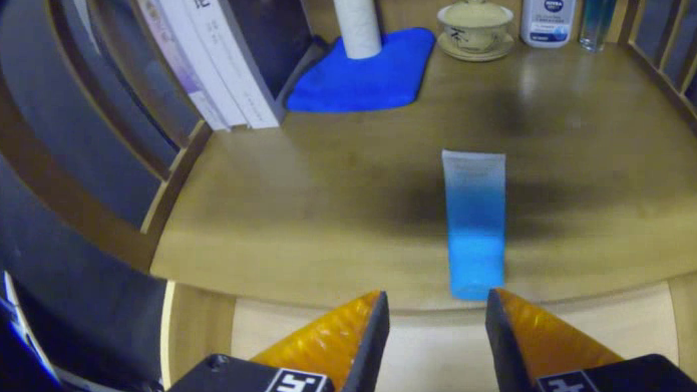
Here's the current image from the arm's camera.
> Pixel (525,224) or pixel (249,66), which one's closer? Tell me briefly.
Pixel (525,224).
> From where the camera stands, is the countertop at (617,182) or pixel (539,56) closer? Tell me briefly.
Closer: the countertop at (617,182)
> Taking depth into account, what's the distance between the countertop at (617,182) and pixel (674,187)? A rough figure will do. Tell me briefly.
6 centimetres or so.
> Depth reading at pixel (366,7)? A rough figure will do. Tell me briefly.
Maybe 29 centimetres.
